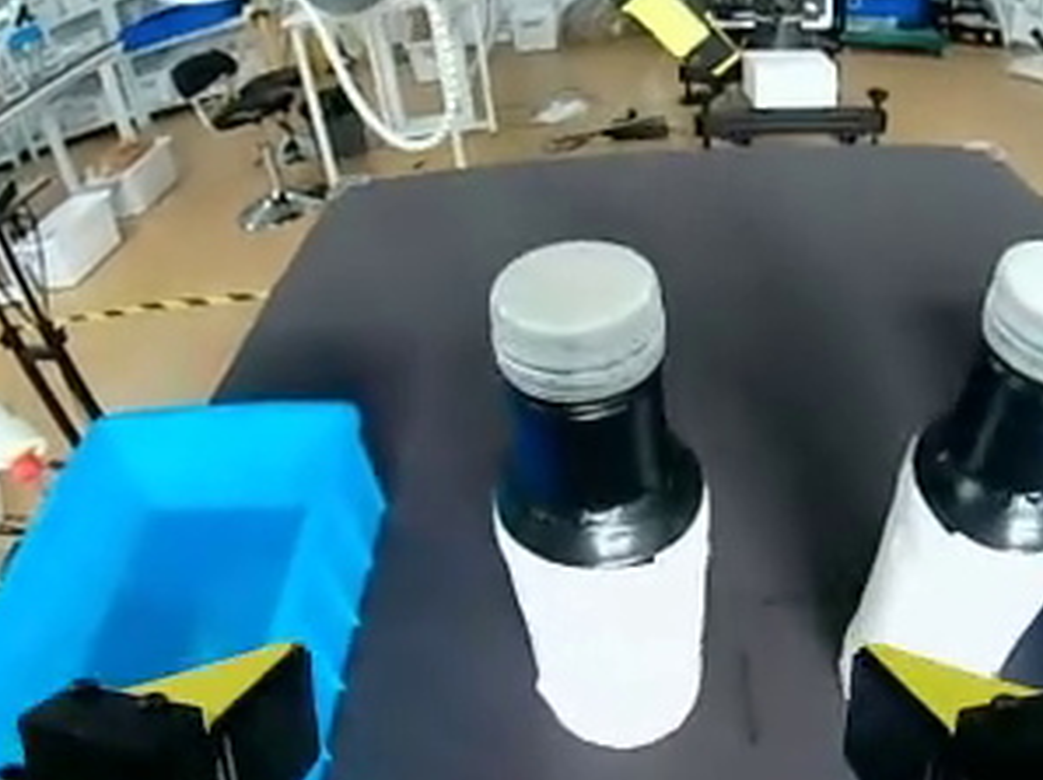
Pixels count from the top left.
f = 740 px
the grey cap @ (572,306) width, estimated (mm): 37
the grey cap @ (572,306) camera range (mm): 158
